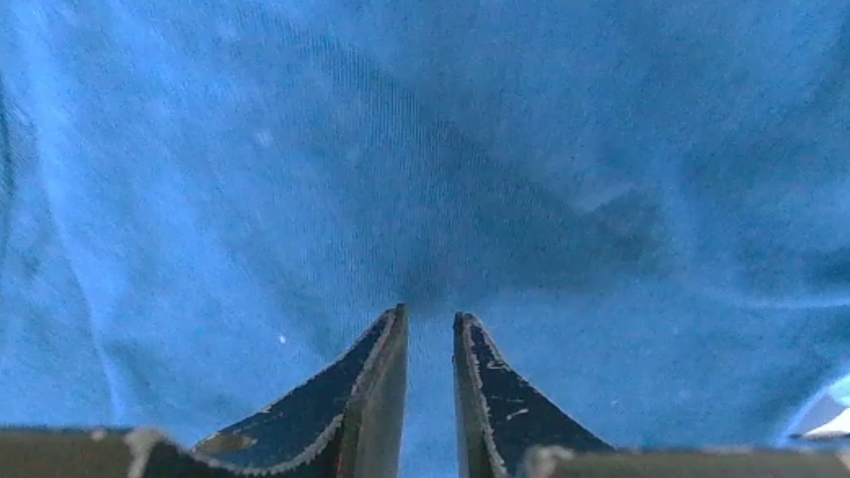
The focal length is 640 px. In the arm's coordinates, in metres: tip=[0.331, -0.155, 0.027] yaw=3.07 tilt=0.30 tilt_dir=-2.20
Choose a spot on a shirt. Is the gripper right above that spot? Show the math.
Shirt: at (423, 66)
Going straight down, the gripper lands at: (424, 297)
Gap right in the picture ≈ 0.002 m
Gap up in the picture ≈ 0.057 m
Picture right, in the arm's axes = (cos(yaw), sin(yaw)) = (cos(3.07), sin(3.07)) = (-0.997, 0.072)
Picture up, in the arm's axes = (-sin(yaw), cos(yaw)) = (-0.072, -0.997)
Move = gap right * picture right + gap up * picture up = 0.002 * (-0.997, 0.072) + 0.057 * (-0.072, -0.997) = (-0.006, -0.057) m
Target = tip + move = (0.331, -0.155) + (-0.006, -0.057) = (0.325, -0.212) m
Distance to move = sqrt((-0.006)^2 + (-0.057)^2) = 0.057 m
Lined up (within 0.02 m)? 0.057 >= 0.02, so no
